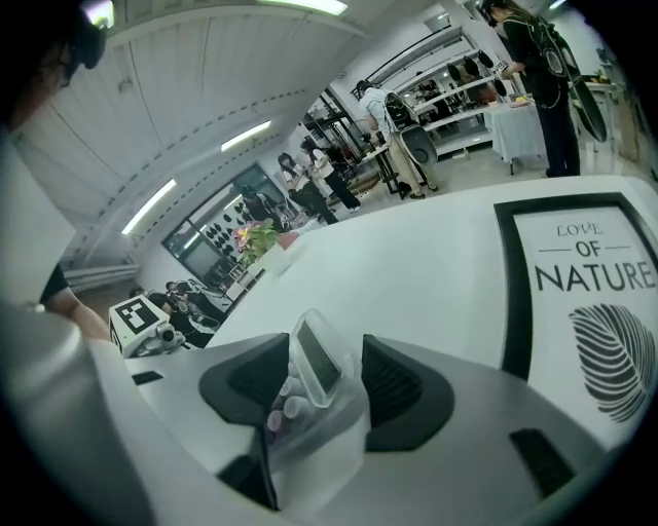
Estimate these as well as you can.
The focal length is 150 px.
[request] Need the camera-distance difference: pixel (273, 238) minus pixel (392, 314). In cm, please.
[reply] 24.7 centimetres
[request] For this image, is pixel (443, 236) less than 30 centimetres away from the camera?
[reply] Yes
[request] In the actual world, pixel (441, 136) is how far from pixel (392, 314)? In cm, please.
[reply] 407.5 centimetres
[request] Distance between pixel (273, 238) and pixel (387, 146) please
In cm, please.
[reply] 190.8 centimetres
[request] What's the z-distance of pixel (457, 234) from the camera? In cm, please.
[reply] 13.3 centimetres
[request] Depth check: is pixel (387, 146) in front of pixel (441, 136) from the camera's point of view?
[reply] Yes
